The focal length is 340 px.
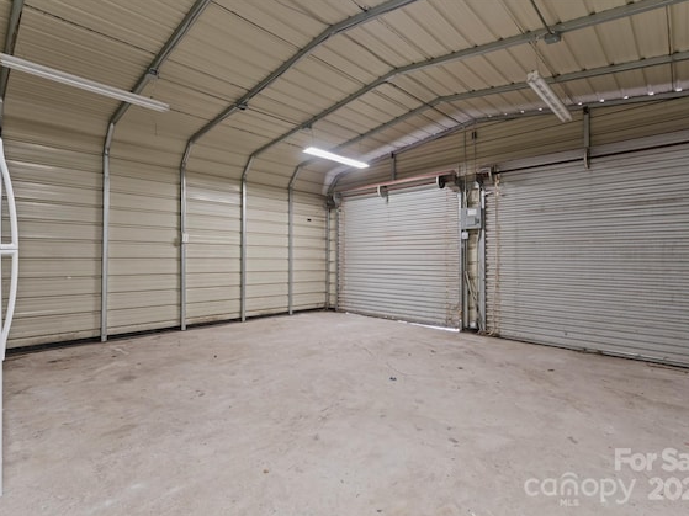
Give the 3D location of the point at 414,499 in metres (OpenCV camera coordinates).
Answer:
(0.41, 1.39, 1.97)

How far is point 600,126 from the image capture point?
5.13 meters

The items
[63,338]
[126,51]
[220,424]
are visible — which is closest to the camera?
[220,424]

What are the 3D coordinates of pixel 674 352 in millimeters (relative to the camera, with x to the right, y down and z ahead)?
(4374, 1255, 4488)

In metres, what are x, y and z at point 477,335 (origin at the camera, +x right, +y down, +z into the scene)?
(2.43, 1.42, 6.23)

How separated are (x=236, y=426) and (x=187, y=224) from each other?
4943mm

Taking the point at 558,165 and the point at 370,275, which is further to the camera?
the point at 370,275

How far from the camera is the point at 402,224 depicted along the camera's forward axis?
7651 millimetres

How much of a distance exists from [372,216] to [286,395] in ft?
18.2

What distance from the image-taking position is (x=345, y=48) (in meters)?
4.21

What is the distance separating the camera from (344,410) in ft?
10.1

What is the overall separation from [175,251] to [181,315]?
1.23m

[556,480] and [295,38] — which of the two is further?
[295,38]

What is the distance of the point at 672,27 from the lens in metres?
3.46

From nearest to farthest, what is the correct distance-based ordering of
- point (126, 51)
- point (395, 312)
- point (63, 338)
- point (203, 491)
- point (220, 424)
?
point (203, 491) → point (220, 424) → point (126, 51) → point (63, 338) → point (395, 312)

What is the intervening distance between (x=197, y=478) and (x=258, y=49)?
4.39m

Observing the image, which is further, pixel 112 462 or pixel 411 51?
pixel 411 51

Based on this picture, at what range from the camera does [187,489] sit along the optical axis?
6.73 ft

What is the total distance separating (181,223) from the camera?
21.7 ft

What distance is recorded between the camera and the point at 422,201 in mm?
7285

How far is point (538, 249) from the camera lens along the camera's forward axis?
18.8 ft

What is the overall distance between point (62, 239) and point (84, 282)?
74 cm

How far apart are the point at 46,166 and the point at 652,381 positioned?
8627 millimetres
